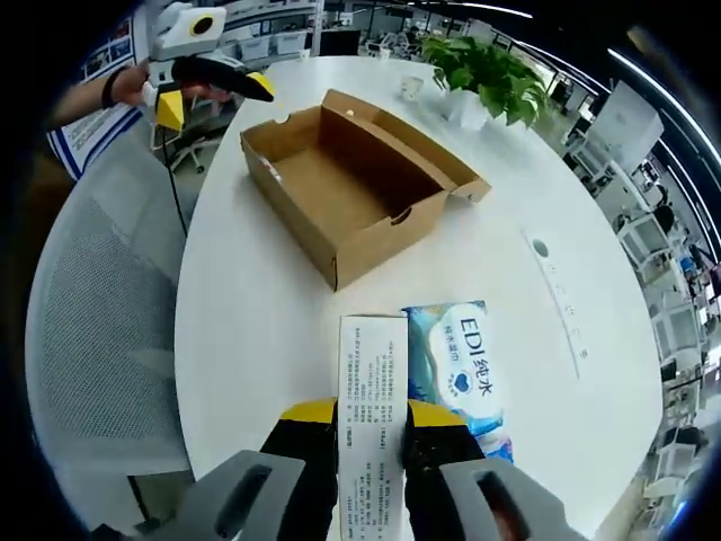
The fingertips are 11.6 centimeters off the table.
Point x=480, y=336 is 6.5 centimeters above the table.
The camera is 25.2 centimeters above the table.
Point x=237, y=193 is 0.0 centimeters above the table.
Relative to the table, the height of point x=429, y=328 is 6.4 centimeters.
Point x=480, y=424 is 6.1 centimeters above the table.
